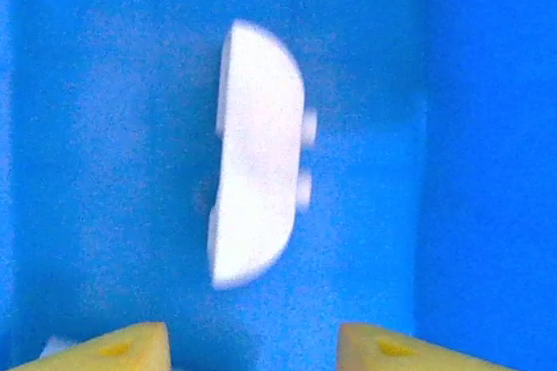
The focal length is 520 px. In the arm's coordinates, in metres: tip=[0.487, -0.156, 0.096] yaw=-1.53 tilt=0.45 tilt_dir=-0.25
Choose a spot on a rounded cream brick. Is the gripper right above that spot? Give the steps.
Rounded cream brick: at (256, 153)
Spot straight below the gripper: (231, 293)
Offset right in the picture ≈ 0.006 m
Offset up in the picture ≈ 0.035 m
Picture right, in the arm's axes = (cos(yaw), sin(yaw)) = (cos(-1.53), sin(-1.53)) = (0.041, -0.999)
Picture up, in the arm's axes = (-sin(yaw), cos(yaw)) = (0.999, 0.041)
Move = offset right × picture right + offset up × picture up = 0.006 × (0.041, -0.999) + 0.035 × (0.999, 0.041) = (0.035, -0.005) m
New position = tip + move = (0.487, -0.156) + (0.035, -0.005) = (0.522, -0.161) m
Length of the move = √(0.035² + (-0.005)²) = 0.035 m
Lined up (within 0.02 m)? 0.035 ≥ 0.02, so no
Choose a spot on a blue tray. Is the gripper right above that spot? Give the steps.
Blue tray: at (533, 101)
Spot straight below the gripper: (231, 293)
Offset right in the picture ≈ 0.069 m
Offset up in the picture ≈ 0.046 m
Picture right, in the arm's axes = (cos(yaw), sin(yaw)) = (cos(-1.53), sin(-1.53)) = (0.041, -0.999)
Picture up, in the arm's axes = (-sin(yaw), cos(yaw)) = (0.999, 0.041)
Move = offset right × picture right + offset up × picture up = 0.069 × (0.041, -0.999) + 0.046 × (0.999, 0.041) = (0.049, -0.067) m
New position = tip + move = (0.487, -0.156) + (0.049, -0.067) = (0.536, -0.223) m
Length of the move = √(0.049² + (-0.067)²) = 0.083 m
Lined up (within 0.02 m)? 0.083 ≥ 0.02, so no
